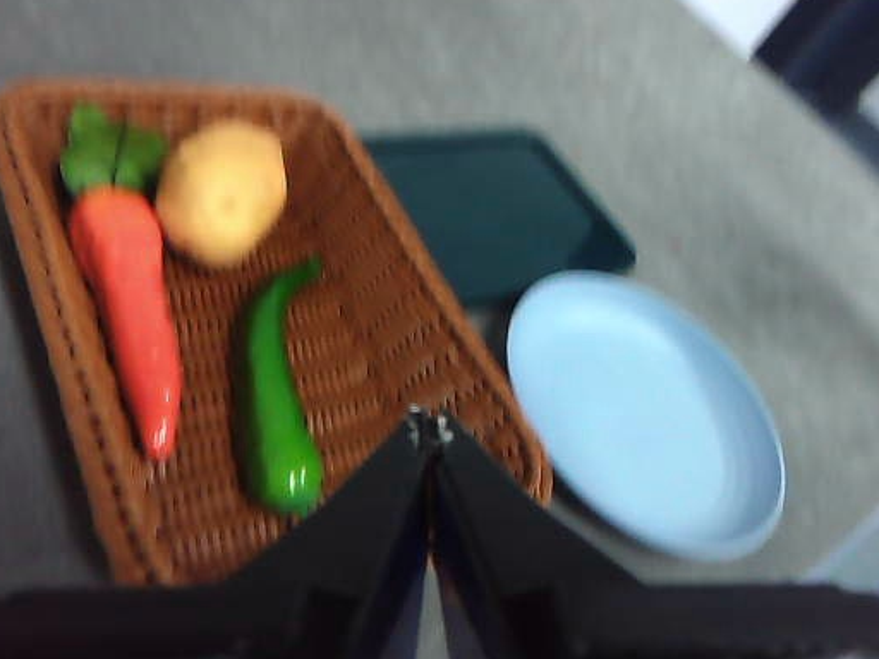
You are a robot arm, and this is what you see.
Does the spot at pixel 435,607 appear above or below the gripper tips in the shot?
Below.
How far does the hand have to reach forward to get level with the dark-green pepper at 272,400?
20 cm.
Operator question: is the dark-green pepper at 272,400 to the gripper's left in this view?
Yep.
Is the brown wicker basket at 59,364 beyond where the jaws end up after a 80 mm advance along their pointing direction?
Yep.
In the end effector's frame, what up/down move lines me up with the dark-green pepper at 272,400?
10 cm down.
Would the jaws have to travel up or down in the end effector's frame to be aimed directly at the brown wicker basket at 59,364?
Down.
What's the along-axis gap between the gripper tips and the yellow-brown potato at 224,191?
27 cm.
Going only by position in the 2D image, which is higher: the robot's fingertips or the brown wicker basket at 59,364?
The brown wicker basket at 59,364.
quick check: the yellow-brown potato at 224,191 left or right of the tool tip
Left.
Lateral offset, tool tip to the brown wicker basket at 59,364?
14 cm left.
